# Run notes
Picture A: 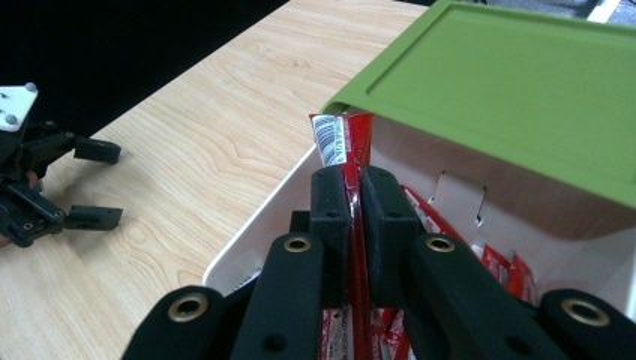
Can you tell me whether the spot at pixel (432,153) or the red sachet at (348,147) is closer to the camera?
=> red sachet at (348,147)
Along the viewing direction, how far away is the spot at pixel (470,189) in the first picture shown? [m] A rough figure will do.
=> 0.19
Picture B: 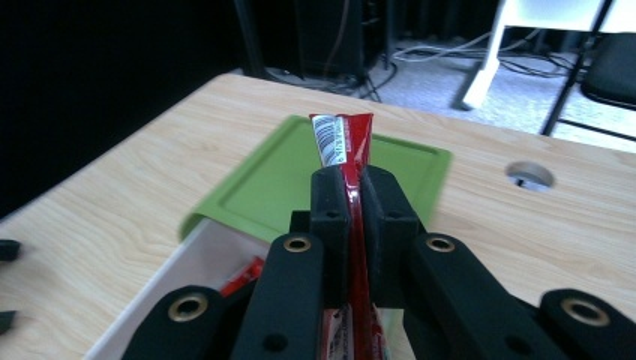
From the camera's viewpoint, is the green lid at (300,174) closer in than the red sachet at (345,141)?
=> Nope.
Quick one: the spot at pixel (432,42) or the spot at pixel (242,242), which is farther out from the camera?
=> spot at pixel (432,42)
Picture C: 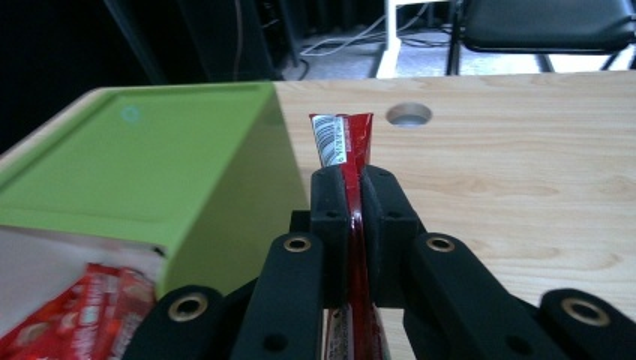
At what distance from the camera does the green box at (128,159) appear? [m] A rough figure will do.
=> 0.17
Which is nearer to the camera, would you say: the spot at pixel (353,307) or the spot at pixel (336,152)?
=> spot at pixel (353,307)
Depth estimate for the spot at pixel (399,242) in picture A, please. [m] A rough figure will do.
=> 0.08
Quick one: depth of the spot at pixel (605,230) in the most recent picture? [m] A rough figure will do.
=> 0.23
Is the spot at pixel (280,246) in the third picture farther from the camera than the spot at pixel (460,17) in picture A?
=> Nope.
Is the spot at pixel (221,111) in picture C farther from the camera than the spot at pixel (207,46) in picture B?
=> Nope.
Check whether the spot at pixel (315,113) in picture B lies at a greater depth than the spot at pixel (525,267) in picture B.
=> Yep.
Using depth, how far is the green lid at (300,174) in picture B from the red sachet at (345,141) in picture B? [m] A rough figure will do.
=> 0.11
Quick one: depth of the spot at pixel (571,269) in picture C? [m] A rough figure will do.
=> 0.21
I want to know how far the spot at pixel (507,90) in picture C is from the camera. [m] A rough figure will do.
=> 0.36
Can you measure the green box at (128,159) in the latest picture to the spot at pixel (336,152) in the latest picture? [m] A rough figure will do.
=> 0.12
